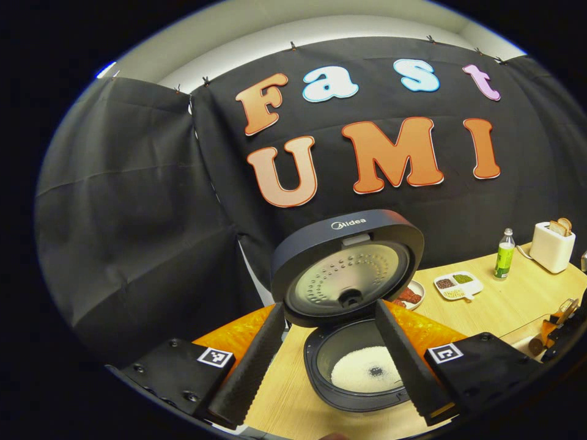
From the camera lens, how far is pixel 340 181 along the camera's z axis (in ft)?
2.38

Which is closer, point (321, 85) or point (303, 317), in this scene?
point (303, 317)

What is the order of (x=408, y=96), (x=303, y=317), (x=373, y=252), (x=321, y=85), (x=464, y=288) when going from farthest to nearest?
(x=321, y=85) > (x=408, y=96) > (x=464, y=288) > (x=303, y=317) > (x=373, y=252)

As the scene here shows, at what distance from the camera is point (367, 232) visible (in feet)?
0.66

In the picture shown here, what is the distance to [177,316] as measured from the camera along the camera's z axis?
0.52 meters

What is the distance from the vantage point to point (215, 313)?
72.9 centimetres

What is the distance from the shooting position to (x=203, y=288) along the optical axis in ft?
2.32

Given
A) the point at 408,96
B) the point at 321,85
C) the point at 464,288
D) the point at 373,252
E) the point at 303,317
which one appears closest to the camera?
the point at 373,252

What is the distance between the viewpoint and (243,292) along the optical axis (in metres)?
0.98

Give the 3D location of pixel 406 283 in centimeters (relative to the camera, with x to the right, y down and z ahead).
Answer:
(20.6, 13.7, 30.0)

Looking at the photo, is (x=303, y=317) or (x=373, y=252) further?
(x=303, y=317)

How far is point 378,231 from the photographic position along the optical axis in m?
0.20

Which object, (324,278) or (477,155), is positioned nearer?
(324,278)

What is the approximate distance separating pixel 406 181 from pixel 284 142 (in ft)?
1.74

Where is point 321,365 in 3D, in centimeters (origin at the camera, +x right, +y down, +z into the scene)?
(3.6, 29.7, 25.4)

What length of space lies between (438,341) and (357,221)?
0.550 feet

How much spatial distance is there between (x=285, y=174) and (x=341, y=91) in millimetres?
472

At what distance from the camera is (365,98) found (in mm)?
590

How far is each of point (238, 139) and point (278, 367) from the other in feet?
3.40

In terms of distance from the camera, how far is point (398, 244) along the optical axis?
0.757 feet

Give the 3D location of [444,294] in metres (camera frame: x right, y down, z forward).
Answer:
(0.483, 0.285, 0.454)

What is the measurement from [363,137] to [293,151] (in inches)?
11.27

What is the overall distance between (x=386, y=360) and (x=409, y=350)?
0.36 metres
